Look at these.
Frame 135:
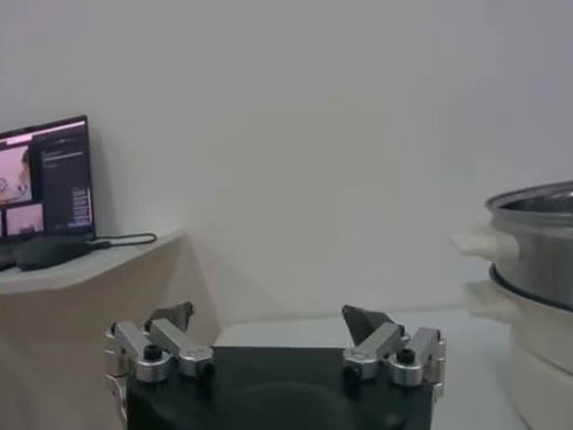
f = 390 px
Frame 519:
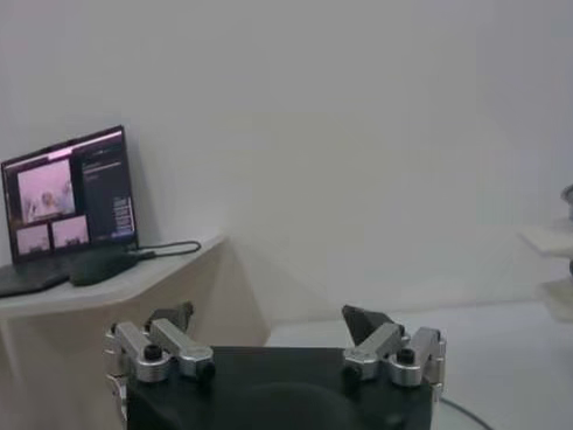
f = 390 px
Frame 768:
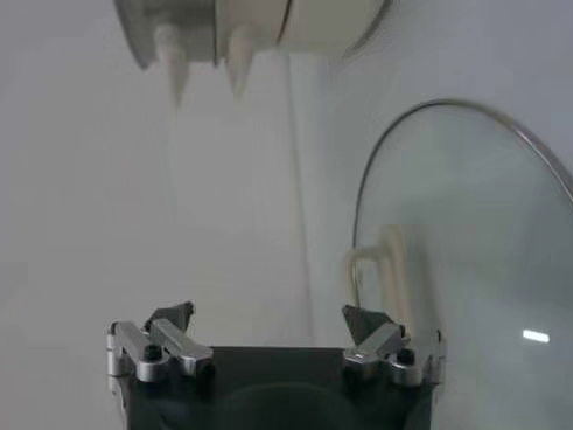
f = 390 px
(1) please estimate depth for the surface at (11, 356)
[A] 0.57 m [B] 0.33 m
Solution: [A]
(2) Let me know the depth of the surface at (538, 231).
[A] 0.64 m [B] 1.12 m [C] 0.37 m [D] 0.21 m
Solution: [D]
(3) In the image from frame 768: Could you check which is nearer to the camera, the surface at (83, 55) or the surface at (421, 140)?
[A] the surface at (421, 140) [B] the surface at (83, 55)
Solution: [A]
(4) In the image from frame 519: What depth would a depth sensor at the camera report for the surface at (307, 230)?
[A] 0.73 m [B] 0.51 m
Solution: [A]
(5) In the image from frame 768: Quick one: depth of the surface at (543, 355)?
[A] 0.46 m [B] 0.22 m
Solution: [B]
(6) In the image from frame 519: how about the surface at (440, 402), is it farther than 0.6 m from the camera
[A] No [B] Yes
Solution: [A]
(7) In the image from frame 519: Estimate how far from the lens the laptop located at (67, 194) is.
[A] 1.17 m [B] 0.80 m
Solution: [B]
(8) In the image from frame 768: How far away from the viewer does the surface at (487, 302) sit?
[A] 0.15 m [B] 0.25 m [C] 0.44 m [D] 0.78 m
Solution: [B]
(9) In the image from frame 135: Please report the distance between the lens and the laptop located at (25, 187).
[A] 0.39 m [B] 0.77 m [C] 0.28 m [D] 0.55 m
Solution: [B]
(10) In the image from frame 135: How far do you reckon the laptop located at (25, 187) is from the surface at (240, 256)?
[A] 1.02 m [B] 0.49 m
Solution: [B]
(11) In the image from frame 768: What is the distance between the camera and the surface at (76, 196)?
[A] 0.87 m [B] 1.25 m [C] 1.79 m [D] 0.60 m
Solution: [D]
